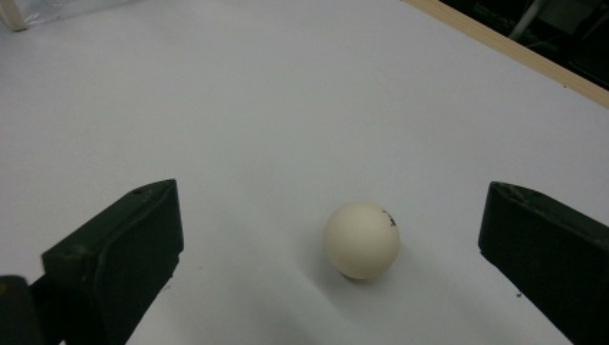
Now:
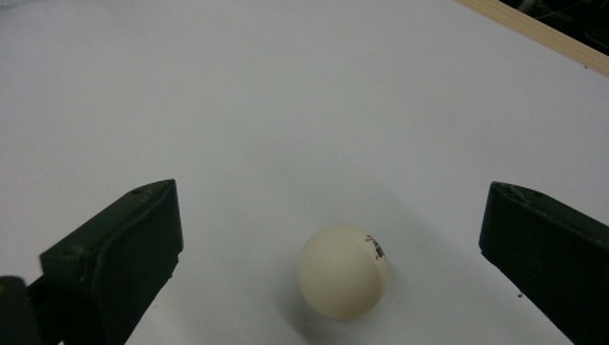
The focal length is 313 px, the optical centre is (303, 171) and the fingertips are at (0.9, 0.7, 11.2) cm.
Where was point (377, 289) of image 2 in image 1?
[392, 251]
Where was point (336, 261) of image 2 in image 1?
[359, 226]
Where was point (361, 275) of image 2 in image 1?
[380, 238]
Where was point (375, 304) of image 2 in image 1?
[388, 267]
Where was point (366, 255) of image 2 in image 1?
[384, 222]
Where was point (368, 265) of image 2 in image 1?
[385, 229]
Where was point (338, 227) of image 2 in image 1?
[358, 202]
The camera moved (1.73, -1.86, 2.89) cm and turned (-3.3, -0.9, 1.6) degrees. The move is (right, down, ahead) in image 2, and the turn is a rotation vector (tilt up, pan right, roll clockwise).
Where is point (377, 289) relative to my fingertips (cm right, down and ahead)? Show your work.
In image 1: (392, 251)
Lens distortion: small
Without the rotation = (392, 251) rotated by (3.3, 0.9, -1.6) degrees = (398, 230)
Parallax in y = 230 - 289 = -59 px
Pixels from centre = 230 - 171 = 59 px
Depth = (focal length * move down - pixels from centre * move ahead) / parallax = (313 * (-1.86) - 59 * 2.89) / (-59) = (-582.18 - 170.51) / (-59) = -752.69 / (-59) = 12.8 cm
Right of the camera = (x - centre x) * depth / focal length = (377 - 303) * 12.8 / 313 = 3.0 cm
Down from the camera = (y - centre y) * depth / focal length = (289 - 171) * 12.8 / 313 = 4.8 cm
Offset = (right, down, depth) - fingertips = (3.0, 4.8, 12.8) - (0.9, 0.7, 11.2) = (2.1, 4.1, 1.6) cm
Between the fingers? no
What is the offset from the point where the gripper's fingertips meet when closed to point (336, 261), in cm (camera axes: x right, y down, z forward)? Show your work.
In image 1: (359, 226)
Lens distortion: small
Without the rotation = (359, 226) rotated by (3.3, 0.9, -1.6) degrees = (365, 206)
Parallax in y = 206 - 261 = -55 px
Pixels from centre = 206 - 171 = 35 px
Depth = (focal length * move down - pixels from centre * move ahead) / parallax = (313 * (-1.86) - 35 * 2.89) / (-55) = (-582.18 - 101.15) / (-55) = -683.33 / (-55) = 12.4 cm
Right of the camera = (x - centre x) * depth / focal length = (336 - 303) * 12.4 / 313 = 1.3 cm
Down from the camera = (y - centre y) * depth / focal length = (261 - 171) * 12.4 / 313 = 3.6 cm
Offset = (right, down, depth) - fingertips = (1.3, 3.6, 12.4) - (0.9, 0.7, 11.2) = (0.4, 2.9, 1.2) cm
Between the fingers? no
